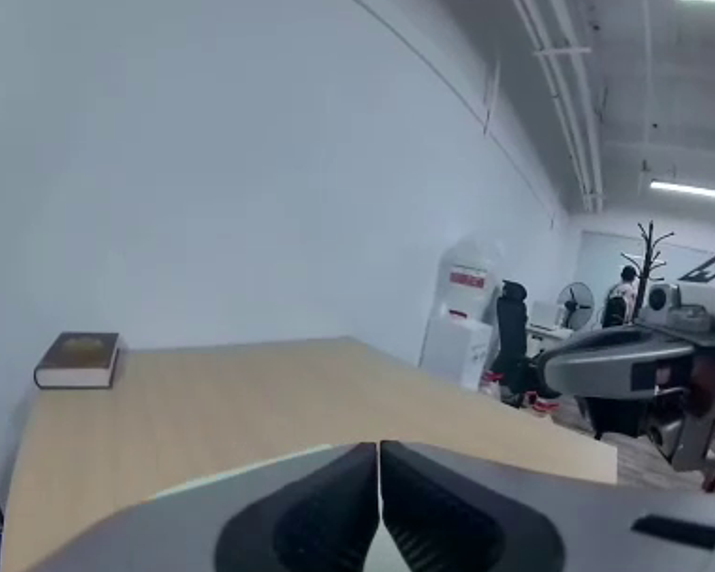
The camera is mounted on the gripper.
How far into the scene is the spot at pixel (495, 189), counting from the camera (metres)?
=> 1.930
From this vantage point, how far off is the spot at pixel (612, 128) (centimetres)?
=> 283.5
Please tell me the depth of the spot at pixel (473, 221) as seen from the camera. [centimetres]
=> 176.3
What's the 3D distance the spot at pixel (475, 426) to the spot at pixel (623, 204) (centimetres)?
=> 524.6
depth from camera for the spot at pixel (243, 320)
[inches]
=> 34.2
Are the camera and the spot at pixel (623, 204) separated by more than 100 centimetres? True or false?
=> True.
